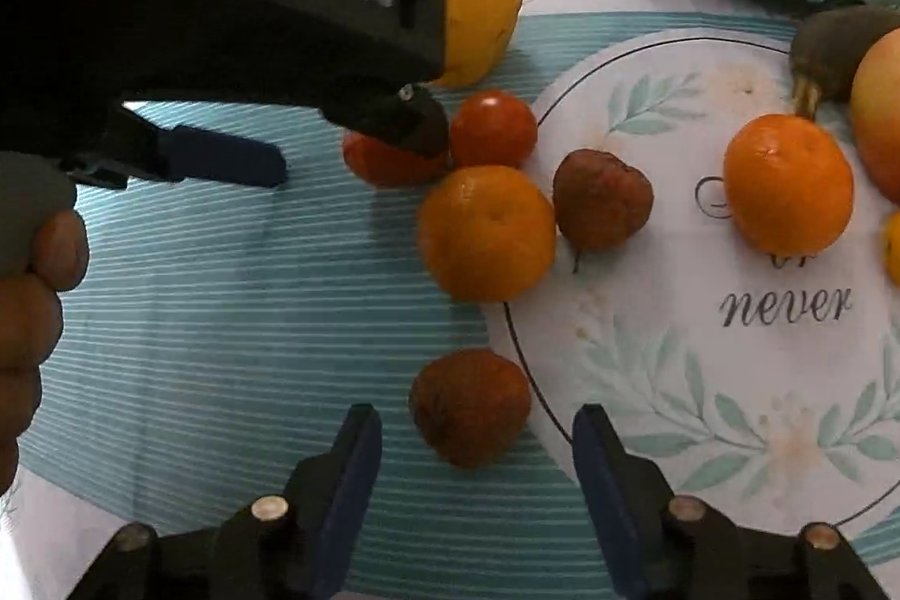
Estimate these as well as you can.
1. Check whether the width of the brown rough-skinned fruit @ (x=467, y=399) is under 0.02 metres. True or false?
False.
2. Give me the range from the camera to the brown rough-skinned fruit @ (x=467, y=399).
120 millimetres.
